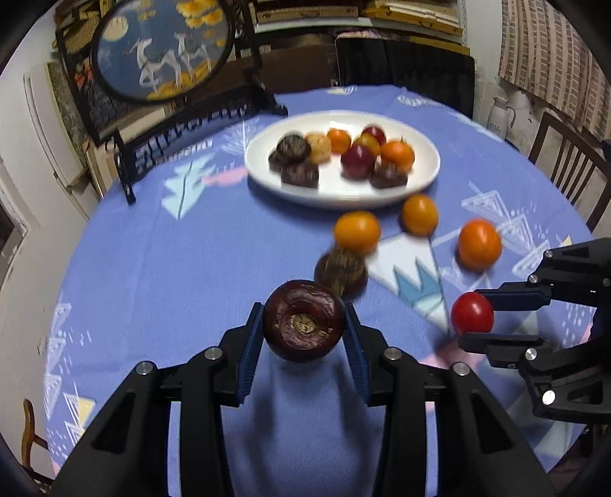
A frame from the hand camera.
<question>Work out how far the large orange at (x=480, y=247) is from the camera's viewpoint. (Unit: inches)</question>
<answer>approximately 6.2 inches</answer>
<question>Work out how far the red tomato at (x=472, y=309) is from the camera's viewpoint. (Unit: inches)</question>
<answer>approximately 4.2 inches</answer>
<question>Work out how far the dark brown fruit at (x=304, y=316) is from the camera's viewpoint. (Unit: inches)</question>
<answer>approximately 4.2 inches</answer>
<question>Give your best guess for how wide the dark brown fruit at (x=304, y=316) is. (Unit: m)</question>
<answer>approximately 0.038 metres</answer>
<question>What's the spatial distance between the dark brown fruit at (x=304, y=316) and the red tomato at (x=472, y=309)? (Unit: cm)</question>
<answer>approximately 9.8 centimetres</answer>
